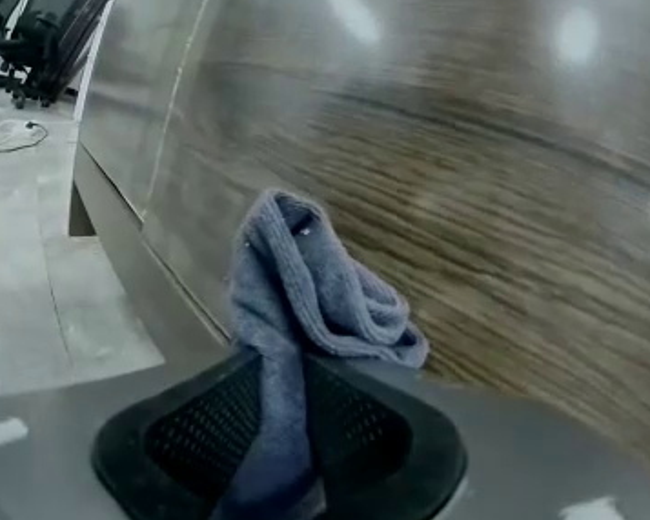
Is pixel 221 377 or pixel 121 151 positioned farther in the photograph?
pixel 121 151

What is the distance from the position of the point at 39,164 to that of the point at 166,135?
0.90 metres

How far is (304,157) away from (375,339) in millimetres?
77

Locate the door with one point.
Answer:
[570,173]

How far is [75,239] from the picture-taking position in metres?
0.42

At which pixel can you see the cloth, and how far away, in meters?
(299,300), 0.099 meters

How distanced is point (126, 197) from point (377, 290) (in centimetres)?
24.6

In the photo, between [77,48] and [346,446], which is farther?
[77,48]

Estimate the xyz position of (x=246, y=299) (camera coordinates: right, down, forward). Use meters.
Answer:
(-0.030, 0.015, 0.102)

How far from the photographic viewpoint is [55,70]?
116.6cm

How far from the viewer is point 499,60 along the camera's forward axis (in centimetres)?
6.1

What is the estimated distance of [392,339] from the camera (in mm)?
104

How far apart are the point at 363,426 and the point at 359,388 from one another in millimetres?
14

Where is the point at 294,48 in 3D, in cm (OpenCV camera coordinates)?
(-1.2, -9.5, 10.0)

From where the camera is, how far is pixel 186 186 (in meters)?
0.15

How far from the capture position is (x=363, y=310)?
0.331 feet

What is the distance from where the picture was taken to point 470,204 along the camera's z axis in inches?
3.08

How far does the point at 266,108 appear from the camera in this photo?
11.4 cm

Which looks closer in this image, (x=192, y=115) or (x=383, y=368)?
(x=383, y=368)
